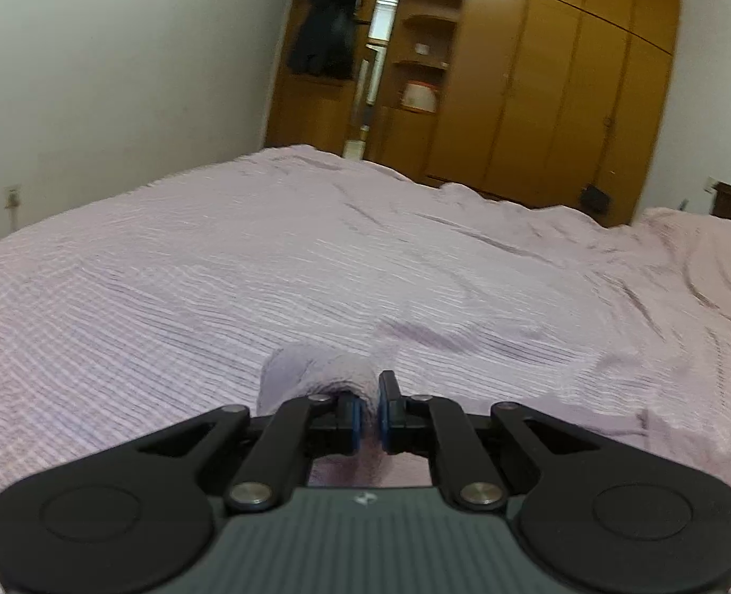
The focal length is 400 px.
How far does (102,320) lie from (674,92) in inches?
138.52

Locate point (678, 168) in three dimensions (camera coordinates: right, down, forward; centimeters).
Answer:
(222.0, -90.8, 203.2)

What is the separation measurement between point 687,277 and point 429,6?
107.34 inches

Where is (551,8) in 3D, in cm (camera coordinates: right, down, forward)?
(133.6, -206.5, 203.4)

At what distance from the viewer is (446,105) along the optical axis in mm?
2523

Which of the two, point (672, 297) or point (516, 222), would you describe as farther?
point (516, 222)

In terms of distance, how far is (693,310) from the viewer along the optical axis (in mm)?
732

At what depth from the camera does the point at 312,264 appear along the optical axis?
0.58m

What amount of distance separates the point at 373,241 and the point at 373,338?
1.033 ft

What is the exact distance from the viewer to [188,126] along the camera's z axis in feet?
6.79

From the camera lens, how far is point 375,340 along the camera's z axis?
0.44 metres

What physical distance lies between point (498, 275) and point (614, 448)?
688mm

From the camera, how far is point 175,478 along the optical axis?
0.200 feet

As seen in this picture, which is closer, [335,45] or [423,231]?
[423,231]

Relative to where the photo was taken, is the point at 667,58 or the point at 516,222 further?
the point at 667,58

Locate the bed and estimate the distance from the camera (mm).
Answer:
(201, 275), 473 mm

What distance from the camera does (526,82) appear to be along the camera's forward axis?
232.9 cm

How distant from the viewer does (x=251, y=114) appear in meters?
2.75
